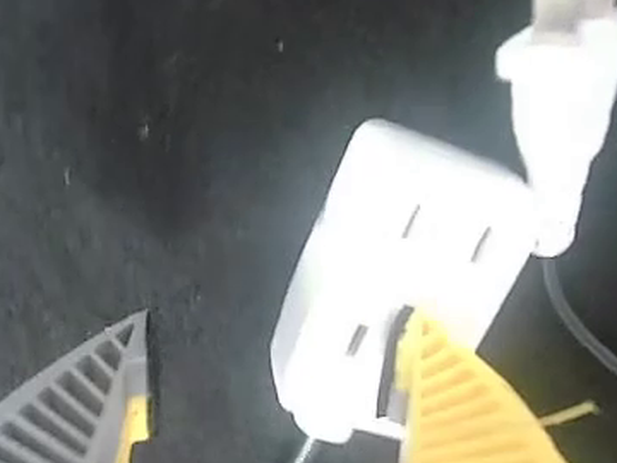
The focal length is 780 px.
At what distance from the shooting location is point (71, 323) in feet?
0.458

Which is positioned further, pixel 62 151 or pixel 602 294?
pixel 602 294

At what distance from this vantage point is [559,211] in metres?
0.139

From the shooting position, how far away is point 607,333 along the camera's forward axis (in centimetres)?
15.1

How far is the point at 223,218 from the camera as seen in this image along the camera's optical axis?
13.5 cm

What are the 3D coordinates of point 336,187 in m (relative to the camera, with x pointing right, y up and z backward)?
(0.005, 0.007, -0.130)

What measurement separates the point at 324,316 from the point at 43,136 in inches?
2.17

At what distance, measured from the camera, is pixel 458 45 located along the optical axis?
128 millimetres

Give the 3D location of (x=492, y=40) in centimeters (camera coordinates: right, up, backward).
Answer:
(2.9, 3.1, -12.8)

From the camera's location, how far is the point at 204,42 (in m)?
0.124

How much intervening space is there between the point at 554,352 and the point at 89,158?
92 mm

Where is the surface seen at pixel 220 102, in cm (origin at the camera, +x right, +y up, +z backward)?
(-1.5, 2.1, -12.8)

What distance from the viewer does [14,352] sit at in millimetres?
140

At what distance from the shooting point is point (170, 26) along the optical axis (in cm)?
12.2

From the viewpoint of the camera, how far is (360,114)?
0.429 ft

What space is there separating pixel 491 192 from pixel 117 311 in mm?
68

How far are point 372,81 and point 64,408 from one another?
0.070 meters

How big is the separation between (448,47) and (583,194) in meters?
0.036

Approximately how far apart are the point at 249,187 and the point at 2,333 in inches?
2.08
